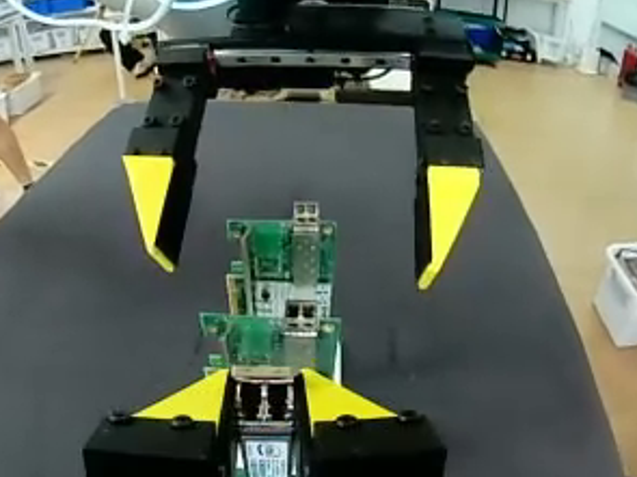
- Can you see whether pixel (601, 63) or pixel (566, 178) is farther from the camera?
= pixel (601, 63)
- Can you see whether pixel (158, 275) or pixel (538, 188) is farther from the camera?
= pixel (538, 188)
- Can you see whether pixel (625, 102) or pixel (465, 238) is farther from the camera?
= pixel (625, 102)
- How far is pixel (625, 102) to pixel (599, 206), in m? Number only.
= 1.90
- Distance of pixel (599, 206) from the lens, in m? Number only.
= 1.86
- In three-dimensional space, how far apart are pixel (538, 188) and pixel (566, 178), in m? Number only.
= 0.24
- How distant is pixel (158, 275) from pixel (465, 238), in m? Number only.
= 0.33
